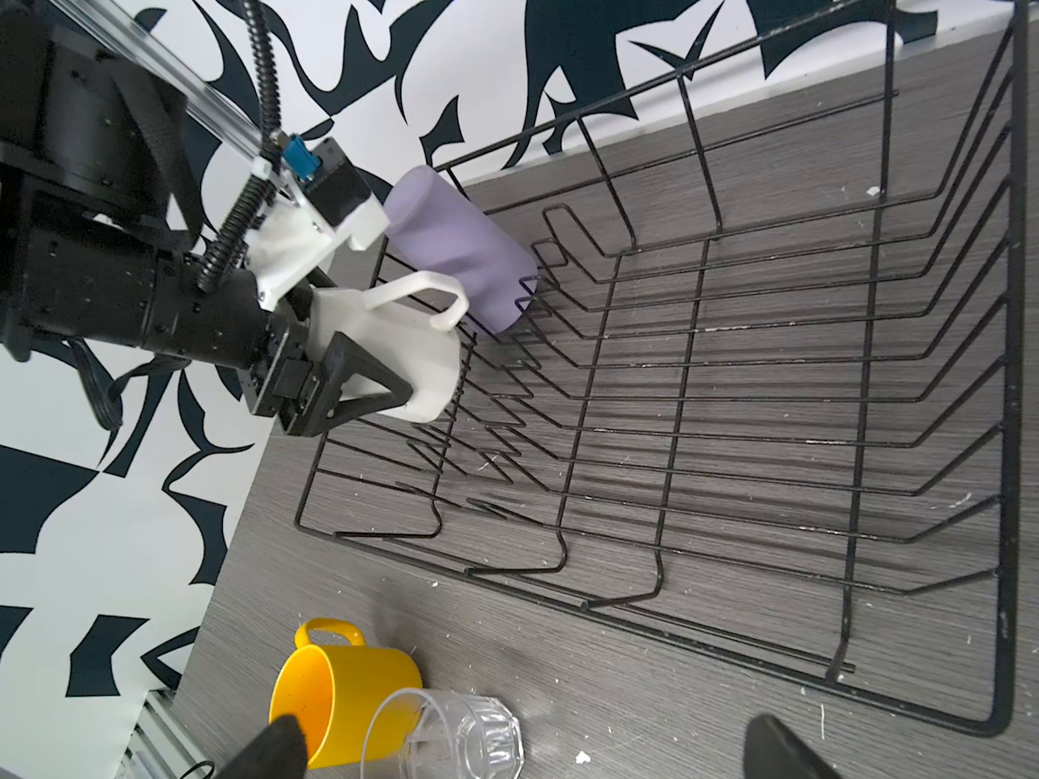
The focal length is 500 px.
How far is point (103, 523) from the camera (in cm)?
61.7
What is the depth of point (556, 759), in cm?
35.4
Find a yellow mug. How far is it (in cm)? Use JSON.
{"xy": [337, 682], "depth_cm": 35.7}
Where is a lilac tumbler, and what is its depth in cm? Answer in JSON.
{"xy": [441, 231], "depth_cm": 38.3}
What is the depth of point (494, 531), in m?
0.434
